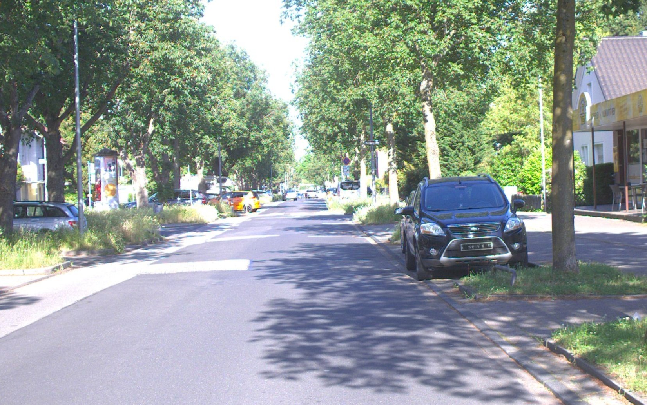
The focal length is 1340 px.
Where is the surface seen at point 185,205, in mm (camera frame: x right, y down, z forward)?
(-6696, 126, 64984)

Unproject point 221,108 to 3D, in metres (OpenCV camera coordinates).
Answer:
(-5.57, -5.08, 73.55)

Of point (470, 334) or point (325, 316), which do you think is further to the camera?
point (325, 316)

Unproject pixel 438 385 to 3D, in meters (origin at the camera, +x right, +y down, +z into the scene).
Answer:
(0.88, 1.39, 10.31)

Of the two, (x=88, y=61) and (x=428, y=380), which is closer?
(x=428, y=380)

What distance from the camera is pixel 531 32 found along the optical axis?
34.7 meters

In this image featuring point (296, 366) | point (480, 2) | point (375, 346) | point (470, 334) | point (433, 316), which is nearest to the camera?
point (296, 366)

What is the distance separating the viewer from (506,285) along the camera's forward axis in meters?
17.7

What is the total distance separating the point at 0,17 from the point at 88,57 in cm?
799

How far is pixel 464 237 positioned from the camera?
21394mm

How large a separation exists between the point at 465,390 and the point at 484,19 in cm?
2423

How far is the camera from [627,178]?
158 feet

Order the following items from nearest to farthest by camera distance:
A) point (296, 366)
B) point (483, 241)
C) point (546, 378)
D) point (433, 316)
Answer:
point (546, 378)
point (296, 366)
point (433, 316)
point (483, 241)

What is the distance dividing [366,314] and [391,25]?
73.5 feet

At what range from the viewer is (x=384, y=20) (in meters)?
34.7

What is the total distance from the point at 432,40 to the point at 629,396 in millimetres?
24495

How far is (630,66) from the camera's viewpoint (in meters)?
53.6

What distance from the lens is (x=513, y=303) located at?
16.6 metres

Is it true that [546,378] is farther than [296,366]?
No

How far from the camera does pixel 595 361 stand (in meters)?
10.6

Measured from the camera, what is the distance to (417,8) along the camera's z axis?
37.2 m

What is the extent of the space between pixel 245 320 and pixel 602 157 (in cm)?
4296

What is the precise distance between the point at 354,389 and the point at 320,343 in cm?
290
